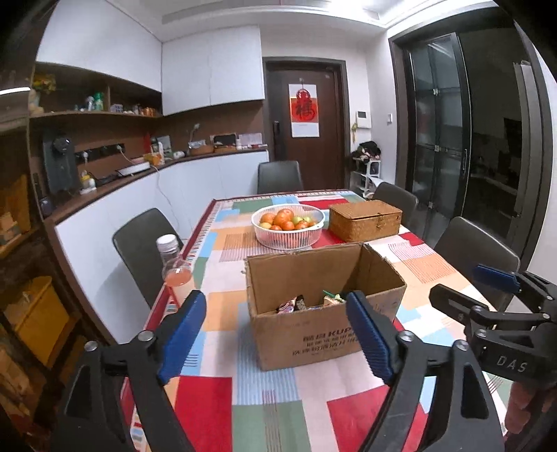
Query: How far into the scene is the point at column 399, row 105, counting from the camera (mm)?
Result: Maybe 1489 millimeters.
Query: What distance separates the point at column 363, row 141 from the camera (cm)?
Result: 223.9 centimeters or so.
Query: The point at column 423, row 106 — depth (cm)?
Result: It's about 128.8 centimeters away.
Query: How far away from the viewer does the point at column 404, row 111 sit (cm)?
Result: Around 150.2 centimeters.
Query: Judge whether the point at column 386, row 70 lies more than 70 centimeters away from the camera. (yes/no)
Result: Yes.
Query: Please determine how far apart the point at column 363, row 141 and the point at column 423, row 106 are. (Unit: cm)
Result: ~98.4 centimeters
